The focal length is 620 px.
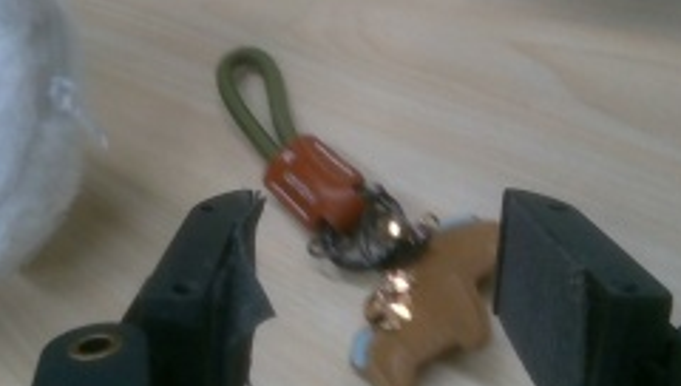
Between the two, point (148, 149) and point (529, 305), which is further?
point (148, 149)

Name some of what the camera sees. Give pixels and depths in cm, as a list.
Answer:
- keychain (364, 239): 18.7 cm

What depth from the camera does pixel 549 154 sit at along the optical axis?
0.193 metres

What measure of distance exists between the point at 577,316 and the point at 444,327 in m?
0.086

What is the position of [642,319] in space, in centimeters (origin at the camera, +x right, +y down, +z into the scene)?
(3.5, 1.5, 7.2)

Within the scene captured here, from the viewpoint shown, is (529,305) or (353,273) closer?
(529,305)

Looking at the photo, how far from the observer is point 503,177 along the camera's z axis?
0.194 metres

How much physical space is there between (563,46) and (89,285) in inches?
7.56

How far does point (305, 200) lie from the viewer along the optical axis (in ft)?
0.660

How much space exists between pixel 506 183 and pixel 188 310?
14.2 centimetres

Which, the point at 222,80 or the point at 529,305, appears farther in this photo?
the point at 222,80

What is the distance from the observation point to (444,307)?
6.50 inches

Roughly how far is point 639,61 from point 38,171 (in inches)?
7.66

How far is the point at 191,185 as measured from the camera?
0.239m

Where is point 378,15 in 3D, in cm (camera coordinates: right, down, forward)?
(1.6, -7.3, 25.4)

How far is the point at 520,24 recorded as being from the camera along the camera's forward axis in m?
0.226

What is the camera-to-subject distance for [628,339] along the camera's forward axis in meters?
0.073

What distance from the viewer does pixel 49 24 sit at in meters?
0.184
